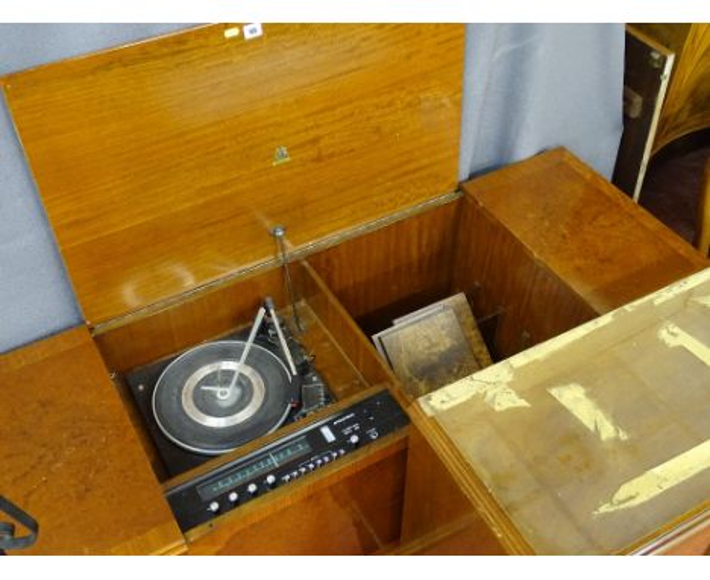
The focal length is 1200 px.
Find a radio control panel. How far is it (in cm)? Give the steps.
Position in the image: (284, 459)
Edges: (175, 513), (399, 407)
Apparent size = sqrt((399 - 175)^2 + (513 - 407)^2) = 248 px
True size ≈ 44.0 cm
Distance from the camera = focal length * true size / apparent size = 1200 * 44.0 / 248 = 212.9 cm
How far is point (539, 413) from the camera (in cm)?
198.4
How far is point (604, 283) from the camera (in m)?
2.30
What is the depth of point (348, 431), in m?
2.15
